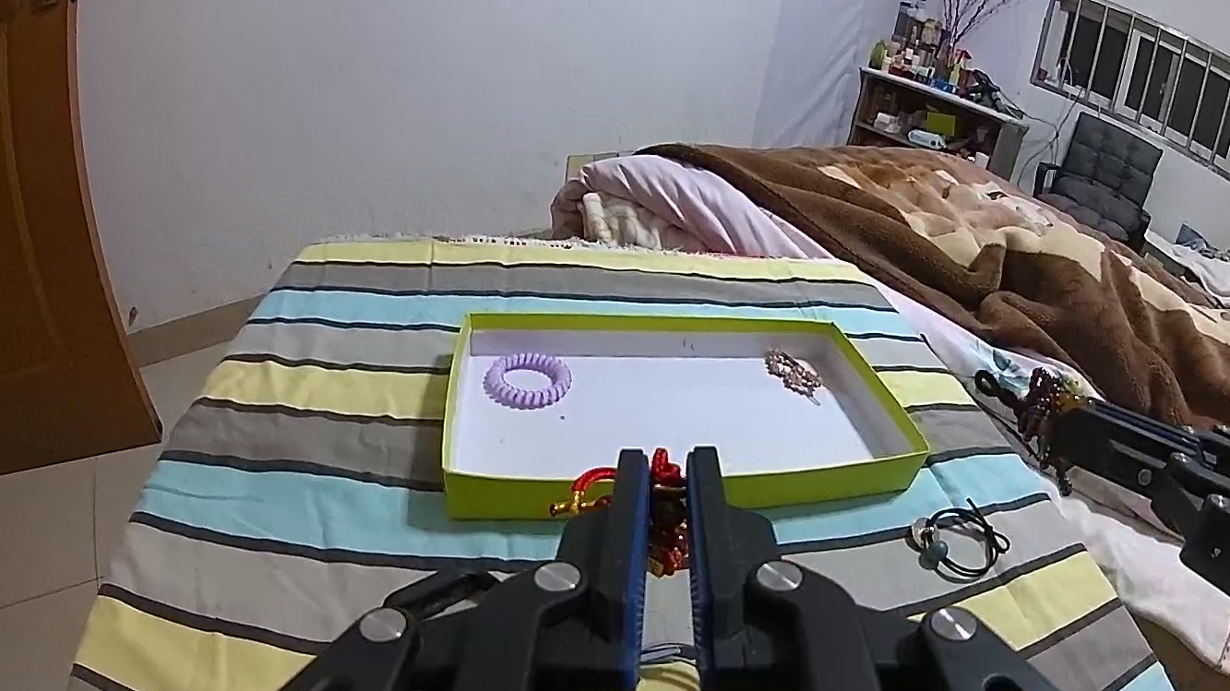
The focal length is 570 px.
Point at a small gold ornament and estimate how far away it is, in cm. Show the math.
Location: (791, 369)
Edges: (763, 359), (820, 387)
Apparent size = sqrt((820 - 763)^2 + (387 - 359)^2) = 64 px
True size ≈ 4.8 cm
Distance = focal length * true size / apparent size = 570 * 4.8 / 64 = 42.8 cm
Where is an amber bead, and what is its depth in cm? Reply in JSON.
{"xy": [1047, 399], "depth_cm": 15.9}
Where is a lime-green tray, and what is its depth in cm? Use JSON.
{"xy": [886, 413], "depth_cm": 36.2}
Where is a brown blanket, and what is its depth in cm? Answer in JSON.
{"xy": [1089, 256], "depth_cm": 66.1}
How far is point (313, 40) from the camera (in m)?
0.94
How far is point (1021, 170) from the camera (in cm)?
214.3
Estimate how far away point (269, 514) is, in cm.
23.0
